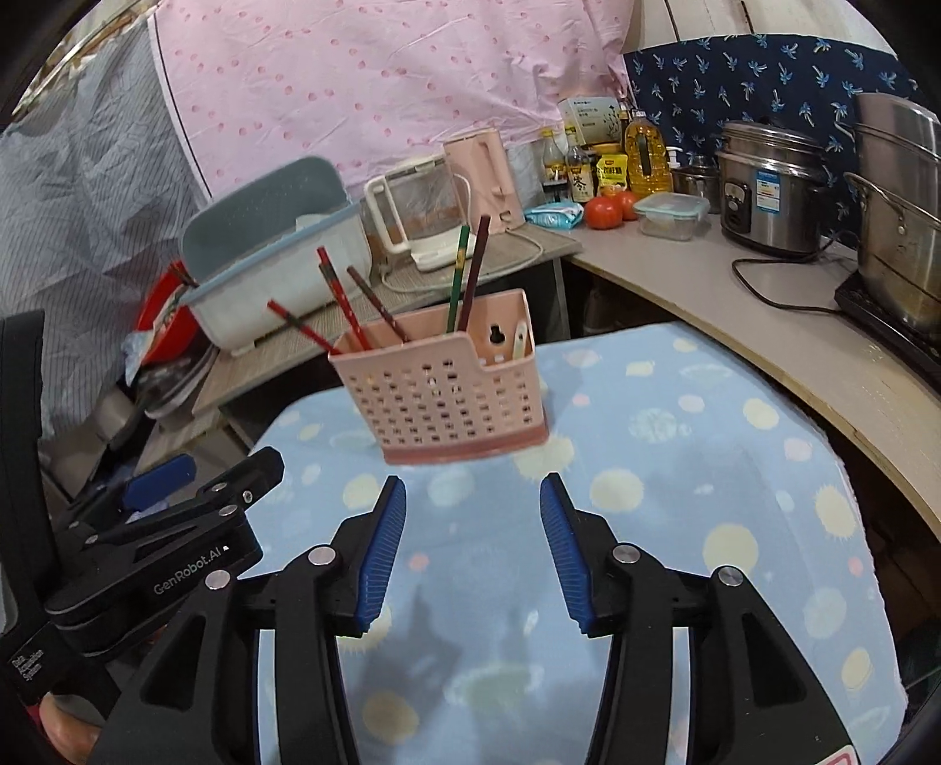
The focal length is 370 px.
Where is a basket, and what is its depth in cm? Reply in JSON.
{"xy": [439, 396], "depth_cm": 33.0}
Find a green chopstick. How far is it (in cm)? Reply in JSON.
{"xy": [456, 285], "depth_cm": 30.6}
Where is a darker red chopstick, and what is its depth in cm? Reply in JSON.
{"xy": [328, 272], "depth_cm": 32.8}
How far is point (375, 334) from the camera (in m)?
0.356
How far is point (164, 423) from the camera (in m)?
0.644
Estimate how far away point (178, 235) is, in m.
0.633
